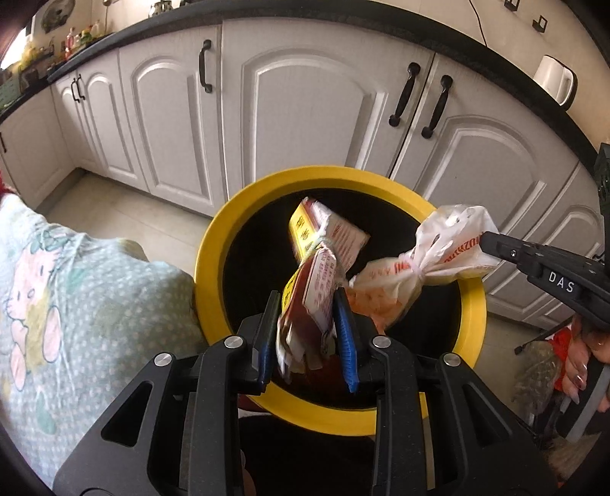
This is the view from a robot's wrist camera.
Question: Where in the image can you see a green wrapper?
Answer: I can't tell, because I don't see any green wrapper.

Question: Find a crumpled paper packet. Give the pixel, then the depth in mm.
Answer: [324, 275], 109 mm

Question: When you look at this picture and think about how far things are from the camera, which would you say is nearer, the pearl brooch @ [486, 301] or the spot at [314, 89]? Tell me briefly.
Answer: The camera can't see the pearl brooch from here.

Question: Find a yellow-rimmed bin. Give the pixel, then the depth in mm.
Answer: [214, 248], 183 mm

